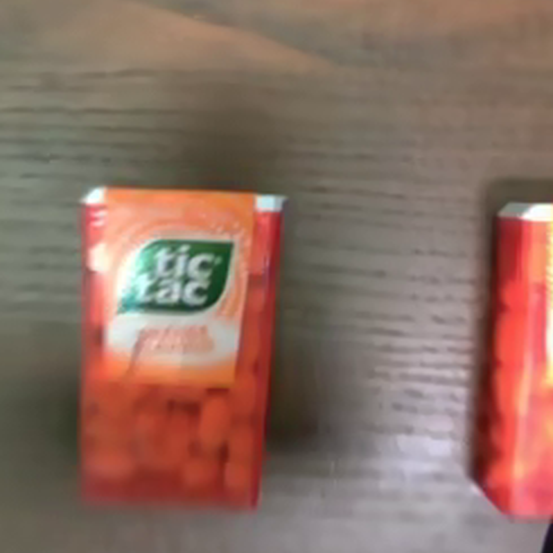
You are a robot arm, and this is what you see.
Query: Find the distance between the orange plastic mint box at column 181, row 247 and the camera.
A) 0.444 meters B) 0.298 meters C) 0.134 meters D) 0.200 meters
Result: C)
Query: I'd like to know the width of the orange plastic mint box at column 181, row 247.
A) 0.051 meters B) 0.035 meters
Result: B)
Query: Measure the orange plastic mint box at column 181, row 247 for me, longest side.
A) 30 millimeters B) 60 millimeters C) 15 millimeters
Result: B)
